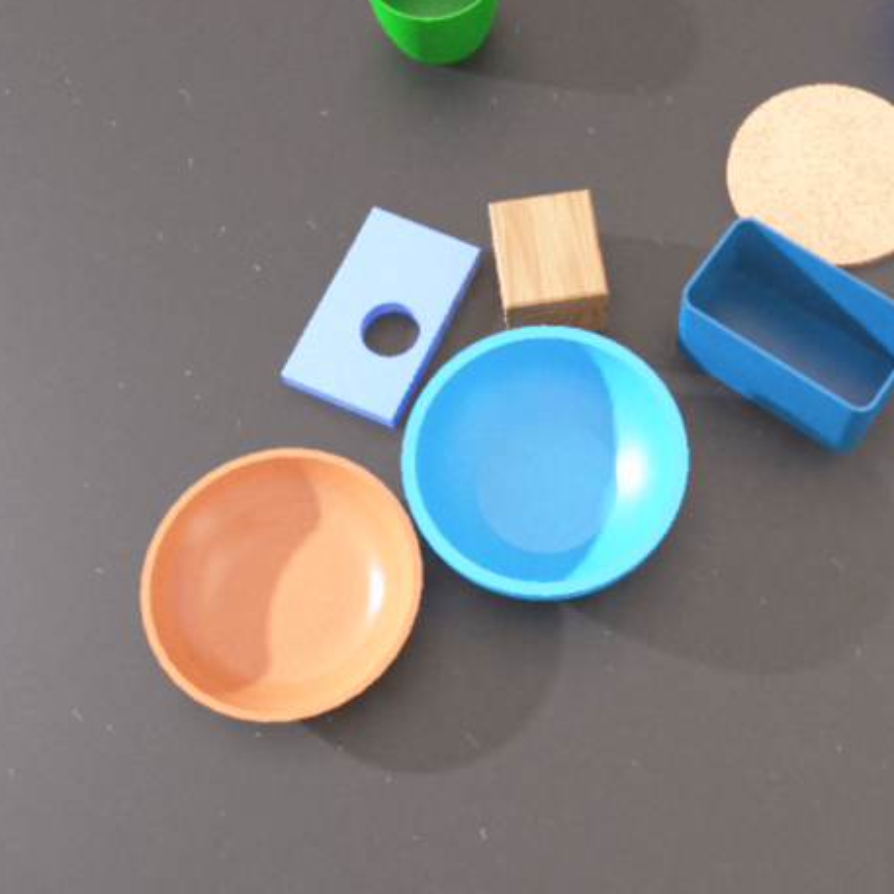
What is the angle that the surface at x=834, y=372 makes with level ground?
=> 0 degrees
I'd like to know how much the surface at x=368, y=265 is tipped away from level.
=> 0 degrees
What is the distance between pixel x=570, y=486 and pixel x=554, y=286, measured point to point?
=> 7.6 cm
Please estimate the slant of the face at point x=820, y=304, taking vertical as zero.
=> 0 degrees
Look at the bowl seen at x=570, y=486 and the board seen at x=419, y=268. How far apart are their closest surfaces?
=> 2.1 cm
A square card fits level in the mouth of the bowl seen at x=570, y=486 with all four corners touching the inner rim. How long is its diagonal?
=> 9.4 cm
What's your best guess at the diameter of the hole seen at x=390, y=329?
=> 2.4 cm
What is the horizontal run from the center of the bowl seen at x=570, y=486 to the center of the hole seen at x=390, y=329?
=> 8.8 cm
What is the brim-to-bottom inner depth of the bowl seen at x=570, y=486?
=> 3.2 cm
